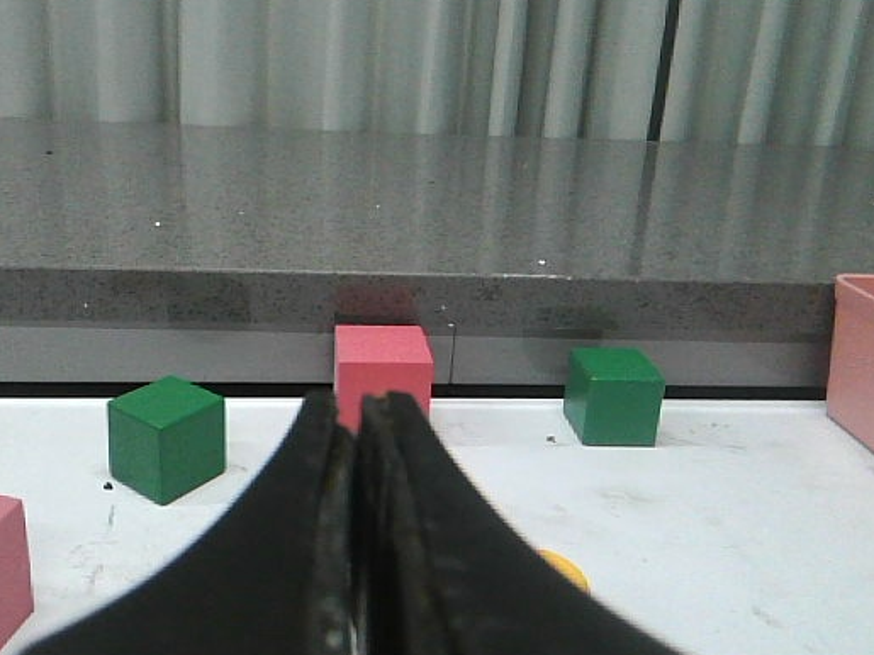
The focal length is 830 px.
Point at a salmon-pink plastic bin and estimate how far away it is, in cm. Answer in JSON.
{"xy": [869, 352], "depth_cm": 54.4}
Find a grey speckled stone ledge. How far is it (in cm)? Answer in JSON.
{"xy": [240, 240], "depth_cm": 63.0}
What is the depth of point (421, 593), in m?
0.07
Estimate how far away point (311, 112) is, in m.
1.18
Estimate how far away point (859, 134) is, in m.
1.26
